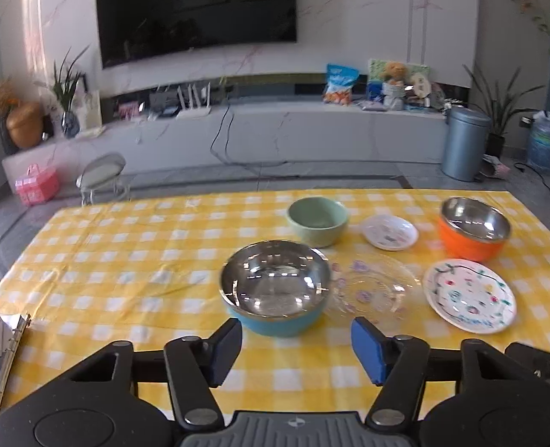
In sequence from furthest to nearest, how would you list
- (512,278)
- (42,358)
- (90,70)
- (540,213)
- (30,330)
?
(90,70), (540,213), (512,278), (30,330), (42,358)

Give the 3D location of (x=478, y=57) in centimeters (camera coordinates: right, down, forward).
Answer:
(132.8, -115.3, 160.4)

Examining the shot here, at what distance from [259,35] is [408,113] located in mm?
965

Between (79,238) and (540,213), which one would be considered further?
(540,213)

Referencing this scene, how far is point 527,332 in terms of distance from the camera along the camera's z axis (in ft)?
1.04

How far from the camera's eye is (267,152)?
1799 mm

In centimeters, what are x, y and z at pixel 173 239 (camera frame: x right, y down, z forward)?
(-17.9, 2.7, 54.2)

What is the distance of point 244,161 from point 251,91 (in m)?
0.47

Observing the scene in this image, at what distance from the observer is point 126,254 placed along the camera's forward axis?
51.3cm

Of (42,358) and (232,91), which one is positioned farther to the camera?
(232,91)

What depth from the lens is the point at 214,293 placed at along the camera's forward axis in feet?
1.41

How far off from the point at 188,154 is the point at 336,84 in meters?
0.97

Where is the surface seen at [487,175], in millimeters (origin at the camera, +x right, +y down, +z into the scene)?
(1277, -318, 1607)

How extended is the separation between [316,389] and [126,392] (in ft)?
0.93

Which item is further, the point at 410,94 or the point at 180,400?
the point at 410,94

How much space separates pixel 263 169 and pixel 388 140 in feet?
2.45

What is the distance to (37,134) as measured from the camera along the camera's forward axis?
1835mm

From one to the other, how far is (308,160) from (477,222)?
1.41 m

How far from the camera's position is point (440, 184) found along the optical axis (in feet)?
5.17

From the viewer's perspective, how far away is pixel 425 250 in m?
0.48

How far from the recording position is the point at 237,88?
6.078ft

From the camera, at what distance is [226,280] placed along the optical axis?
0.36 m

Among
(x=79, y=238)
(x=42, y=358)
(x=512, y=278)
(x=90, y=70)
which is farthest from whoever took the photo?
(x=90, y=70)
